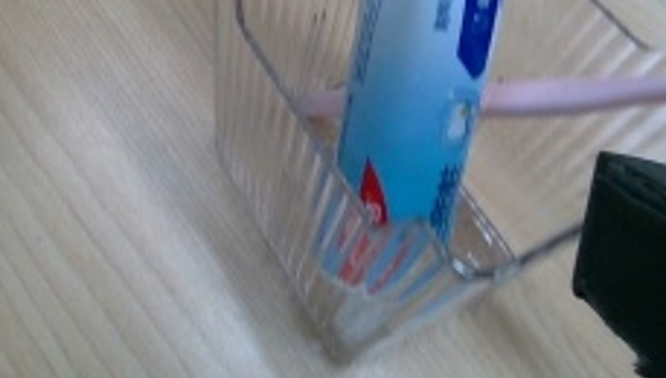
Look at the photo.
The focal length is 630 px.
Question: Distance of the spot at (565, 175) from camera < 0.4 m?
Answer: yep

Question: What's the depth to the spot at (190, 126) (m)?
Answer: 0.243 m

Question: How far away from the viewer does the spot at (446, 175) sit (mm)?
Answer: 177 mm

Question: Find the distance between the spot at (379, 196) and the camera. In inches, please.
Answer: 7.0 in

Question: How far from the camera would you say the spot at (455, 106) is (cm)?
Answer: 16.9 cm

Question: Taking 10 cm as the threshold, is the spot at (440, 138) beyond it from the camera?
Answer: yep

